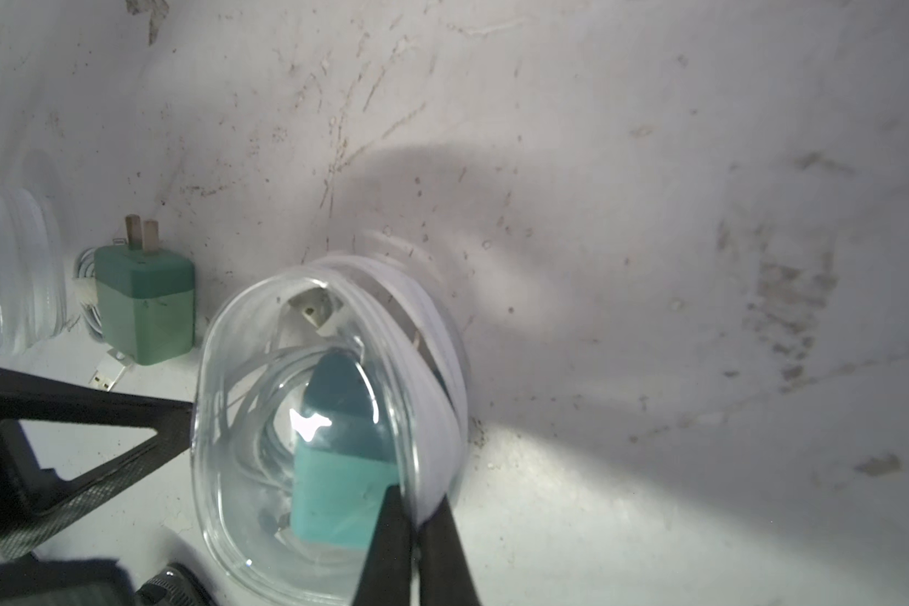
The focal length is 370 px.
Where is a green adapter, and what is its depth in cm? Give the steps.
Location: (145, 277)
Edges: (97, 293), (194, 285)
Apparent size = sqrt((194 - 97)^2 + (293 - 285)^2) = 97 px
True size: about 4.4 cm
Distance from the camera = focal length * true size / apparent size = 370 * 4.4 / 97 = 16.8 cm
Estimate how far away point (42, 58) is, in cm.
22.8
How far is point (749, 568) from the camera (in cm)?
8.9
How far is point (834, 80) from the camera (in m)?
0.072
